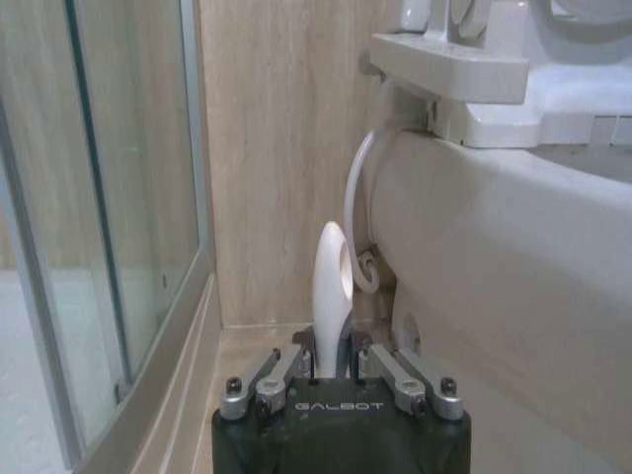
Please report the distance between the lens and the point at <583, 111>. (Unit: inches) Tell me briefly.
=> 15.6 in, roughly.
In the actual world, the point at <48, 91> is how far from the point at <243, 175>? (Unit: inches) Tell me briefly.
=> Looks like 16.9 in.
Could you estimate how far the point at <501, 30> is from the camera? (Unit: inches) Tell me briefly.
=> The point at <501, 30> sits about 15.4 in away.
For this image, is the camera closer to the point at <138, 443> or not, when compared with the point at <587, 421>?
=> no
